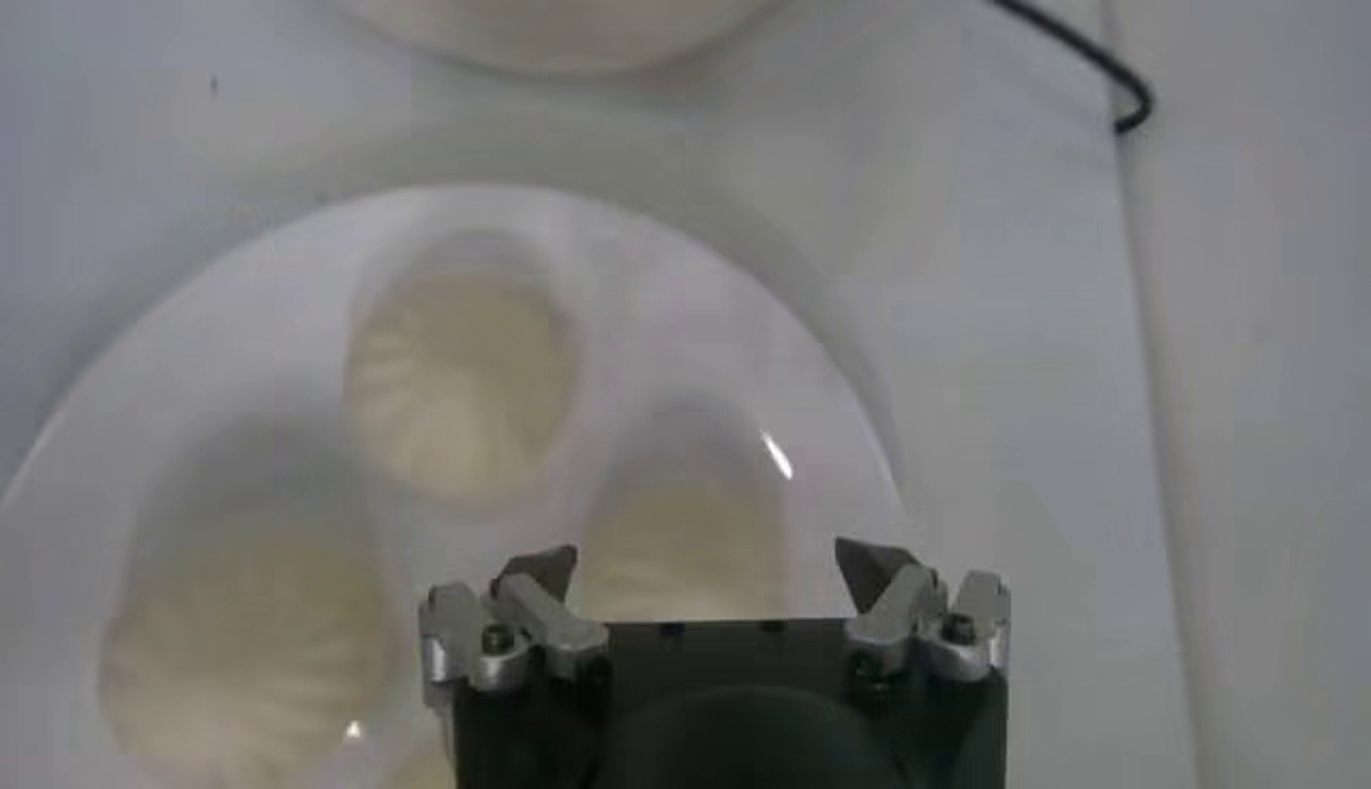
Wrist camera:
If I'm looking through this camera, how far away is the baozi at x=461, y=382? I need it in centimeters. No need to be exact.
27 centimeters, roughly.
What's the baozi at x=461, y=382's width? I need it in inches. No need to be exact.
Best guess: 3 inches.
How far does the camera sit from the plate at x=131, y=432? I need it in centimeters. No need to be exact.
Maybe 23 centimeters.
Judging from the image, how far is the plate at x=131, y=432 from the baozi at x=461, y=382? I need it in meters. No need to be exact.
Best guess: 0.11 meters.
